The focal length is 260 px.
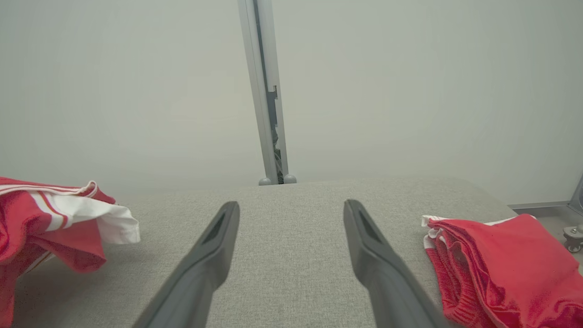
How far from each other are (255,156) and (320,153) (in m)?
0.192

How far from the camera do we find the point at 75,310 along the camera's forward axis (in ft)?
0.798

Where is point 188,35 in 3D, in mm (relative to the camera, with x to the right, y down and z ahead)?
(-245, -303, 632)

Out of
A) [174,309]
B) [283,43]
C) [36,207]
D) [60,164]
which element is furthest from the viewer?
[60,164]

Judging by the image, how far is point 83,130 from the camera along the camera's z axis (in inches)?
27.95

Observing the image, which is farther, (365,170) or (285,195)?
(365,170)

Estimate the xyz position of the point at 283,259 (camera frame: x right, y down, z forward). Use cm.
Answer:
(-0.9, 10.9, 28.7)

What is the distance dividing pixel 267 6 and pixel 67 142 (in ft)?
2.172

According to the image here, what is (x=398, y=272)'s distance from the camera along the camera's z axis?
0.069 metres

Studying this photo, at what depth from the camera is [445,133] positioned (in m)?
0.734

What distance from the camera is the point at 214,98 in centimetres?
69.1

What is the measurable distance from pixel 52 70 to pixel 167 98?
0.291 meters

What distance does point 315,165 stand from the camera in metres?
0.779

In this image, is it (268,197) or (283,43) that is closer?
(268,197)

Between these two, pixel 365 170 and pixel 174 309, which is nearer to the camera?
pixel 174 309

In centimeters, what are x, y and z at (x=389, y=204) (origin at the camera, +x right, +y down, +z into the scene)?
(14.6, 6.0, 38.5)

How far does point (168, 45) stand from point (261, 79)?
23.3 centimetres

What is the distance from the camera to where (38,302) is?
0.255 meters

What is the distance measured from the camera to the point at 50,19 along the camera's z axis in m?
0.602

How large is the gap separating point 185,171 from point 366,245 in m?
0.769

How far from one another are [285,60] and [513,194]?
818 mm

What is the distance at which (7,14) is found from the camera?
589mm

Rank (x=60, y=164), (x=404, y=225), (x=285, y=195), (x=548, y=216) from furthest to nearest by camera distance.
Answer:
(x=548, y=216), (x=60, y=164), (x=285, y=195), (x=404, y=225)
